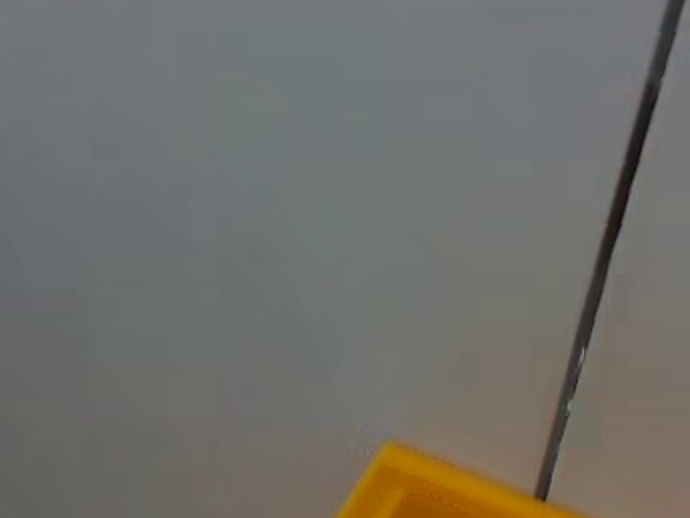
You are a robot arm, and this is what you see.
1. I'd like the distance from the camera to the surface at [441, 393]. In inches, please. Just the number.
11.7
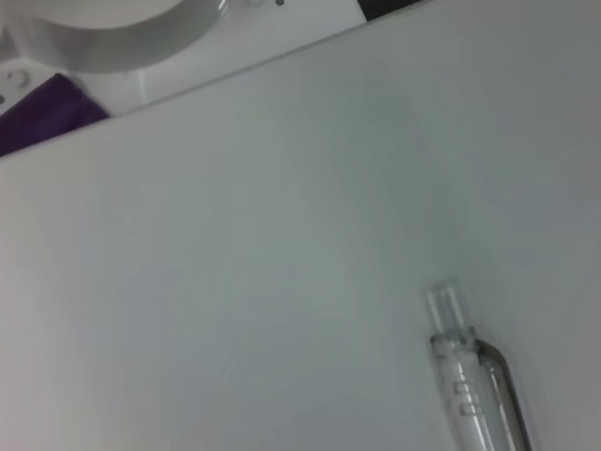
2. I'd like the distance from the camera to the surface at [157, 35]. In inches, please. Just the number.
27.6
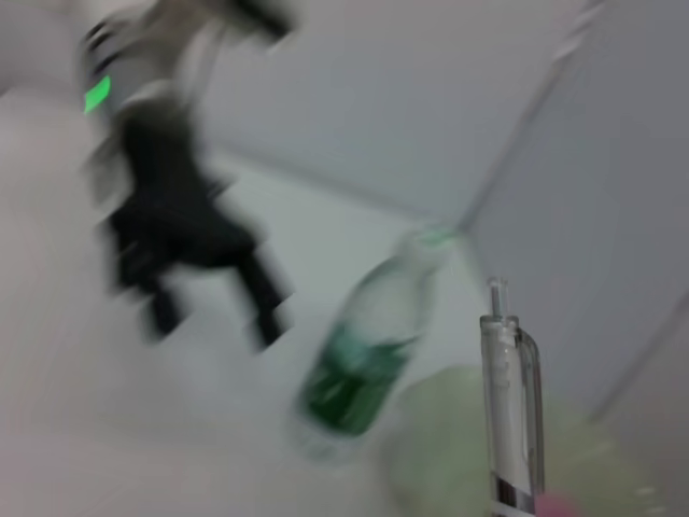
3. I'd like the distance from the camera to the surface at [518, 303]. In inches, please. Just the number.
29.6
